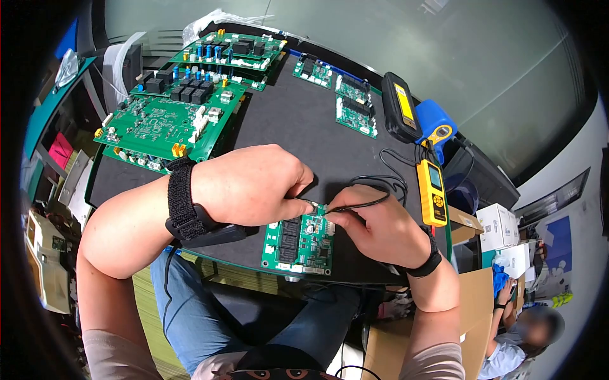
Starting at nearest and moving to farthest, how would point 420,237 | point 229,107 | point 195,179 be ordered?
point 195,179, point 420,237, point 229,107

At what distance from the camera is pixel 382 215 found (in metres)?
0.19

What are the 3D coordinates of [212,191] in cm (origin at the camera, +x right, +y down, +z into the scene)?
(-7.5, -0.1, 12.4)

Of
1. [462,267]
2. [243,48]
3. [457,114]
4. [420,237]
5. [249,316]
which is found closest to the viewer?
[420,237]

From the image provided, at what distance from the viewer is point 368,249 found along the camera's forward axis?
20.4cm

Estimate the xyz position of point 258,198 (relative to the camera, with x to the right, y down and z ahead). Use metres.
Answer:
(-0.046, 0.004, 0.147)

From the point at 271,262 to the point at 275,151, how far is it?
0.412 ft

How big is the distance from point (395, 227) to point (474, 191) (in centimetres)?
73.6

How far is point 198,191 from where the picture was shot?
0.389ft

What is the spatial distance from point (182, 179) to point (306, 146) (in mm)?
207

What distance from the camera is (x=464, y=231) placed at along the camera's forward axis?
742 millimetres

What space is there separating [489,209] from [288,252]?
0.91 meters

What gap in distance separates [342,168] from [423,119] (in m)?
0.29

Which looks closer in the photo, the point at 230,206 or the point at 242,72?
the point at 230,206

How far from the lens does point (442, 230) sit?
1.229 ft

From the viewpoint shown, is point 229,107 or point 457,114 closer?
point 229,107

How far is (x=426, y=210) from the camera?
1.130 feet

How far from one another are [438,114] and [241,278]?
1.09m

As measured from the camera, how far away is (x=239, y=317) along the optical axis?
0.50m

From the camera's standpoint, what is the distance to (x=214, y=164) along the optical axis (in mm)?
137

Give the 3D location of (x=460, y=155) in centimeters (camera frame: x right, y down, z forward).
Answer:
(70.2, -18.5, 76.6)

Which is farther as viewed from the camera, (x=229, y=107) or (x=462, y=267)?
(x=462, y=267)

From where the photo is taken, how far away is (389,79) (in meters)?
0.44
